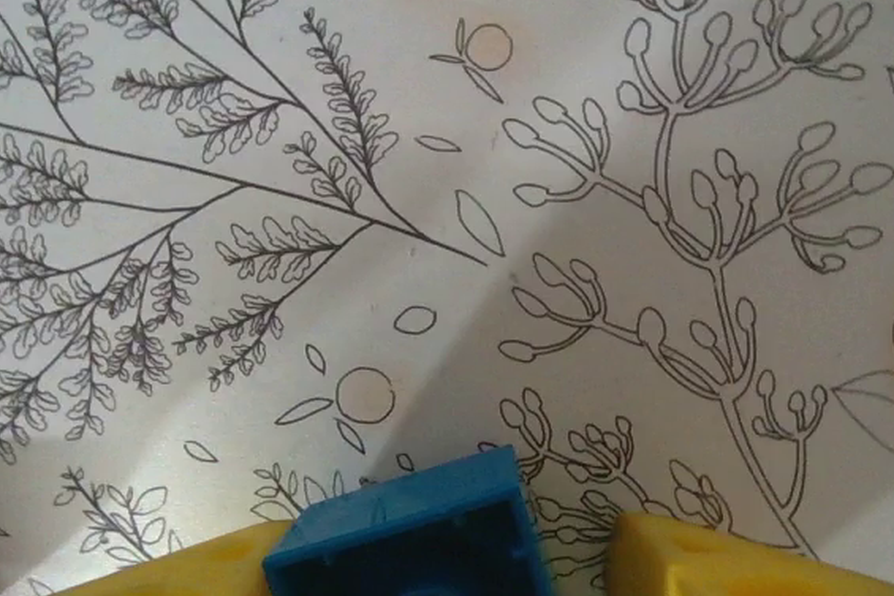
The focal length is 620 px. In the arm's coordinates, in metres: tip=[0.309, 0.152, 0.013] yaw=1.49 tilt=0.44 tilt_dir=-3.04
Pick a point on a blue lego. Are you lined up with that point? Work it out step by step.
Blue lego: at (409, 582)
Where the gripper would land: (461, 549)
Error right in the picture ≈ -0.005 m
Error up in the picture ≈ 0.003 m
Picture right, in the arm's axes = (cos(yaw), sin(yaw)) = (cos(1.49), sin(1.49)) = (0.081, 0.997)
Picture up, in the arm's axes = (-sin(yaw), cos(yaw)) = (-0.997, 0.081)
Move = error right · picture right + error up · picture up = -0.005 · (0.081, 0.997) + 0.003 · (-0.997, 0.081) = (-0.003, -0.005) m
Target = tip + move = (0.309, 0.152) + (-0.003, -0.005) = (0.306, 0.147) m
Distance to move = √((-0.003)² + (-0.005)²) = 0.006 m
Lined up (within 0.02 m)? 0.006 < 0.02, so yes
